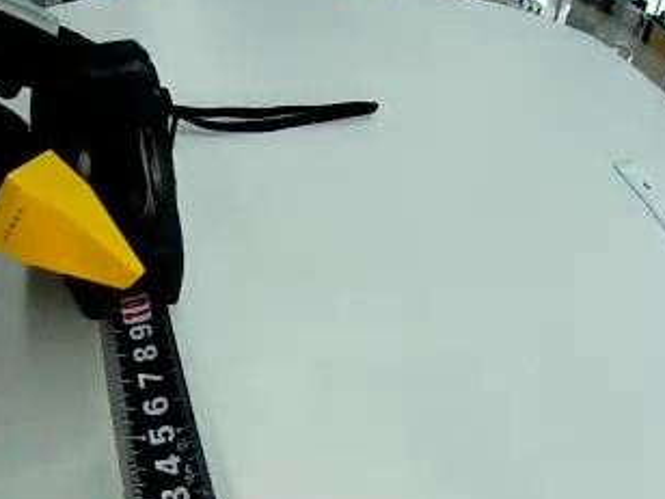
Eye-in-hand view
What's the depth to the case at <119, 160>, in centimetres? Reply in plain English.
The case at <119, 160> appears at a camera distance of 12.6 centimetres.

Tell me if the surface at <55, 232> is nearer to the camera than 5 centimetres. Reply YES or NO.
NO

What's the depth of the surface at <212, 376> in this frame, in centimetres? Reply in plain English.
In this image, the depth of the surface at <212, 376> is roughly 14.6 centimetres.

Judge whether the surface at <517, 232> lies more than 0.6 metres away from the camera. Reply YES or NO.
NO

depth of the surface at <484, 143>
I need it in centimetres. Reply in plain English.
From the lens, the surface at <484, 143> is about 29.6 centimetres away.

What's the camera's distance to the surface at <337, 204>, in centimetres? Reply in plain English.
From where the picture was taken, the surface at <337, 204> is about 22.0 centimetres away.

